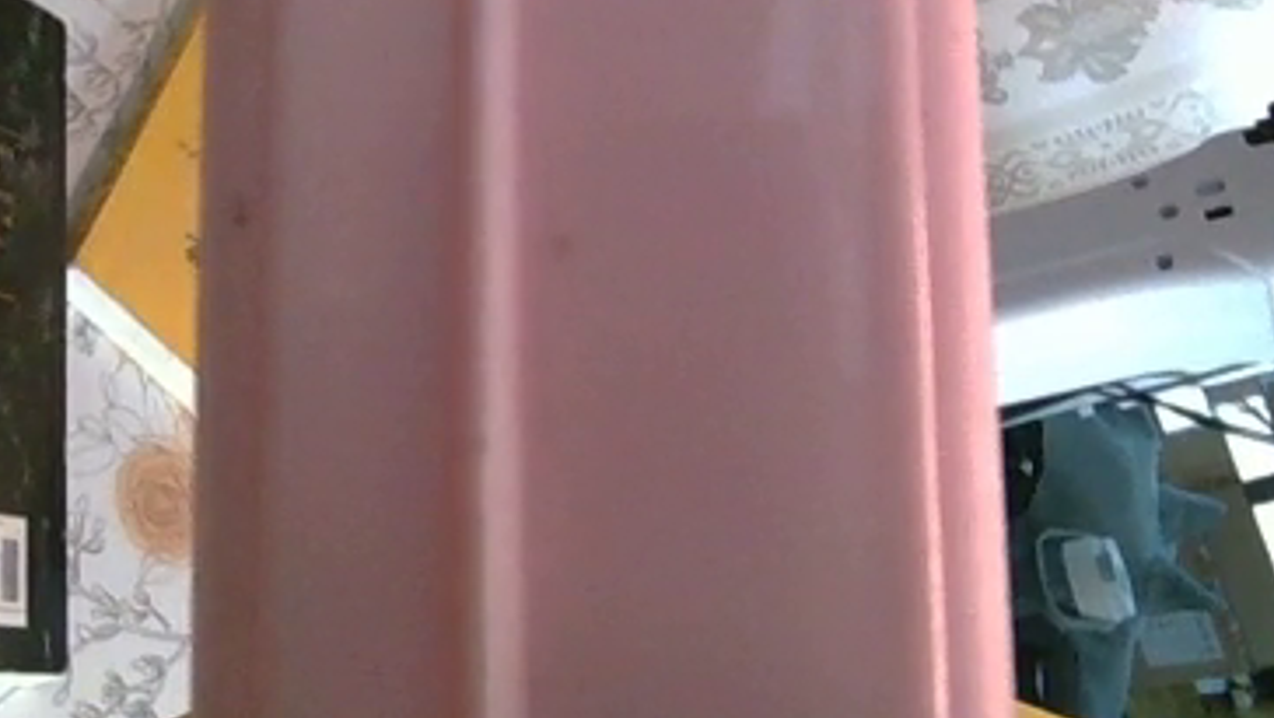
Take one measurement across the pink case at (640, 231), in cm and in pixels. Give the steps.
Actual size: about 3.2 cm
Edges: (208, 231), (985, 231)
Size in pixels = 985 - 208 = 777 px
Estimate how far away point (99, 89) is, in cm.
47.2
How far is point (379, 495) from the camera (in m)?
0.051
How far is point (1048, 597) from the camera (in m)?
1.336
